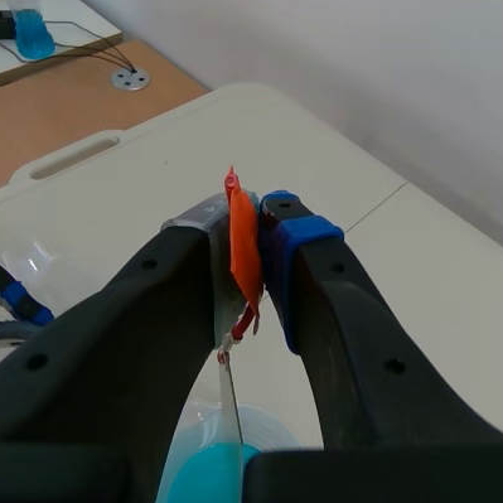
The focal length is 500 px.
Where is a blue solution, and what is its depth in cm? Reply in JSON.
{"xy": [34, 39], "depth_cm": 95.9}
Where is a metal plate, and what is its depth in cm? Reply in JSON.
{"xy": [124, 80], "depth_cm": 98.5}
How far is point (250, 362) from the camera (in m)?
0.424
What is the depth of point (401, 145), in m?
0.757
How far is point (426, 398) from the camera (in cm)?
6.1
